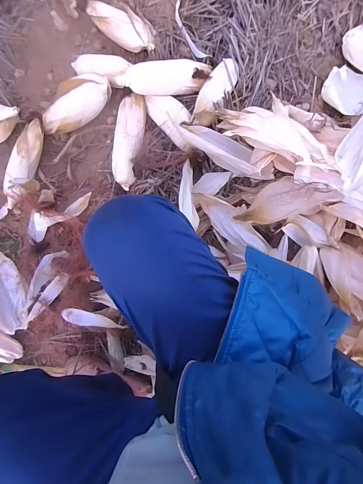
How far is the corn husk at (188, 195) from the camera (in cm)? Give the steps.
Endpoints: (186, 159), (196, 231)
Real size: about 16.6 cm
Apparent size = sqrt((196 - 186)^2 + (231 - 159)^2) = 73 px
Focal length: about 280 px
Depth = focal length * real size / apparent size = 280 * 16.6 / 73 = 63.7 cm
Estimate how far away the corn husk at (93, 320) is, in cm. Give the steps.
Endpoints: (61, 312), (125, 328)
Real size: about 16.9 cm
Apparent size = sqrt((125 - 61)^2 + (328 - 312)^2) = 66 px
Depth = focal length * real size / apparent size = 280 * 16.9 / 66 = 71.7 cm
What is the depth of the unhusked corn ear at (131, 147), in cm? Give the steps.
Endpoints: (135, 93), (120, 186)
Real size: about 23.3 cm
Apparent size = sqrt((135 - 120)^2 + (186 - 93)^2) = 94 px
Depth = focal length * real size / apparent size = 280 * 23.3 / 94 = 69.4 cm
